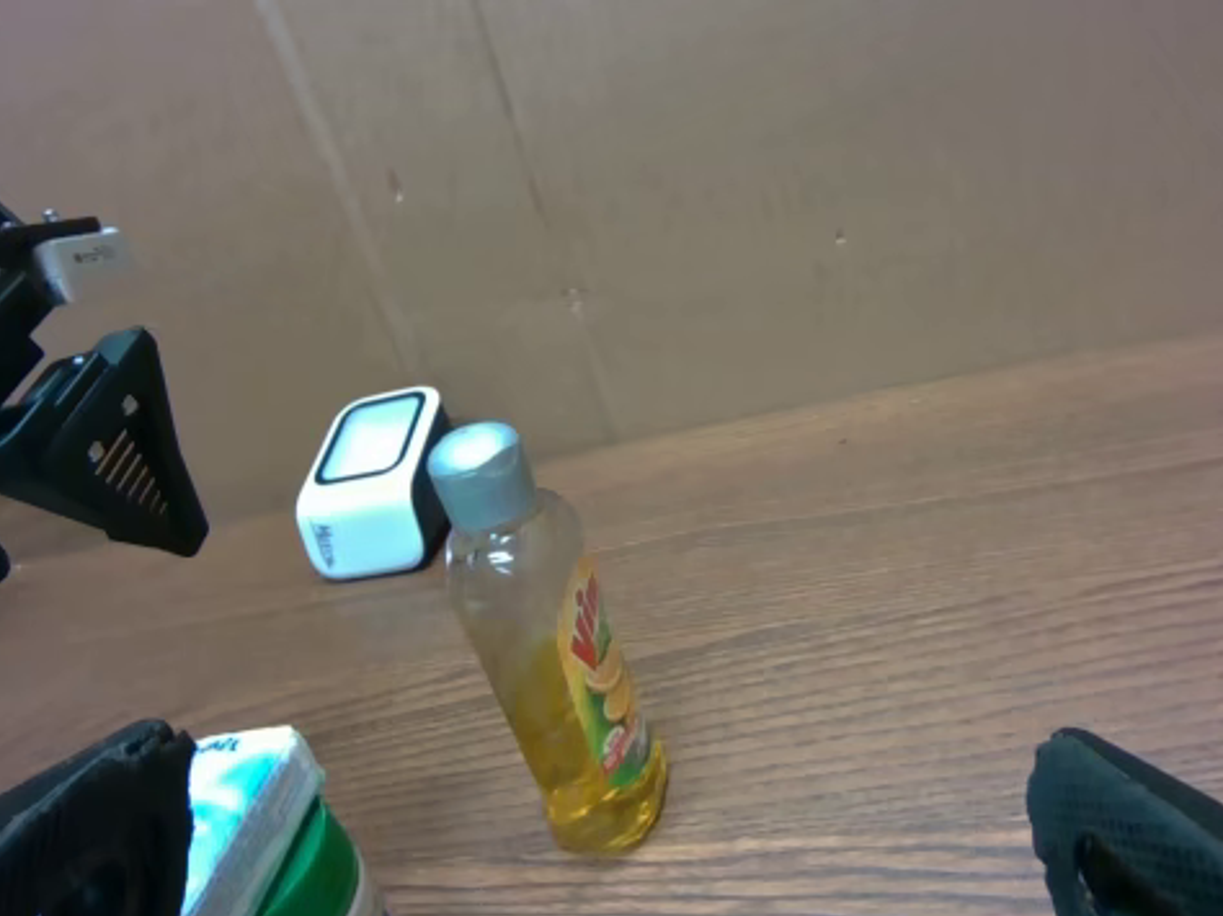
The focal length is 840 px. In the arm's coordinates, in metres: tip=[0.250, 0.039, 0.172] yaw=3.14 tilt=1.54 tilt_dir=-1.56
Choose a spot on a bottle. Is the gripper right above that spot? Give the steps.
Bottle: pixel (522, 581)
Where the gripper would land: below the picture
Error right in the picture ≈ -0.058 m
Error up in the picture ≈ 0.157 m
Picture right, in the arm's axes = (cos(yaw), sin(yaw)) = (cos(3.14), sin(3.14)) = (-1.000, 0.002)
Picture up, in the arm's axes = (-sin(yaw), cos(yaw)) = (-0.002, -1.000)
Move = error right · picture right + error up · picture up = -0.058 · (-1.000, 0.002) + 0.157 · (-0.002, -1.000) = (0.058, -0.157) m
New position = tip + move = (0.250, 0.039) + (0.058, -0.157) = (0.308, -0.118) m
Distance to move = √(0.058² + (-0.157)²) = 0.167 m
Lined up (within 0.02 m)? 0.167 ≥ 0.02, so no
